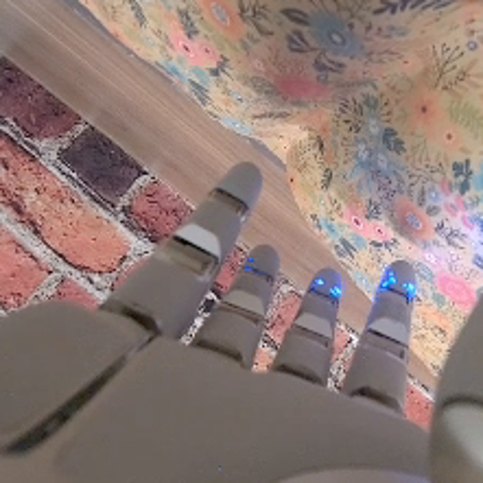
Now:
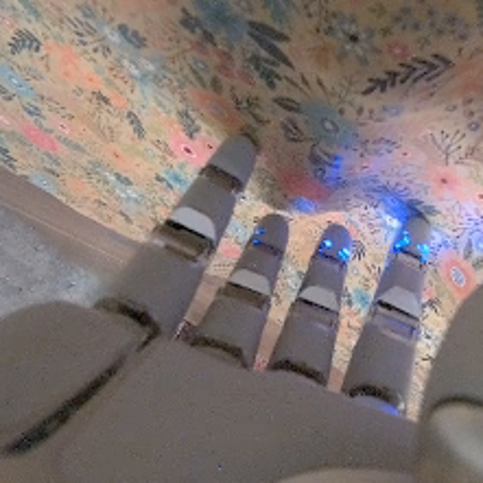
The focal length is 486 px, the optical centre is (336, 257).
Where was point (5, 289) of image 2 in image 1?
out of view
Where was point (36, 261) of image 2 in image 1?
out of view
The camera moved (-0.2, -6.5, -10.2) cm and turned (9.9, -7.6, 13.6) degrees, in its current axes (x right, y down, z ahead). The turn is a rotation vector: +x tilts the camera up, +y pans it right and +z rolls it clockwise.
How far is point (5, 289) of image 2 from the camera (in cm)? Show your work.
In image 1: out of view, so can't triangulate
Depth ≈ 65.9 cm
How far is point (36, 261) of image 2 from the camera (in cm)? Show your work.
In image 1: out of view, so can't triangulate
Depth ≈ 69.1 cm
